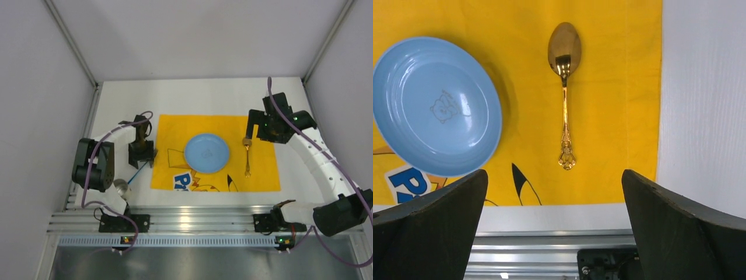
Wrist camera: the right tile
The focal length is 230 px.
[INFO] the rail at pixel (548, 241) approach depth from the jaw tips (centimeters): 4.4
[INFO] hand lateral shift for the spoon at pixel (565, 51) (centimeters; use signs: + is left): -1.1
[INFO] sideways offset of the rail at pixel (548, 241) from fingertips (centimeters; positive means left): +1.6
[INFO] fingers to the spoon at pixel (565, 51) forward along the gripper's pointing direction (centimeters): 19.6
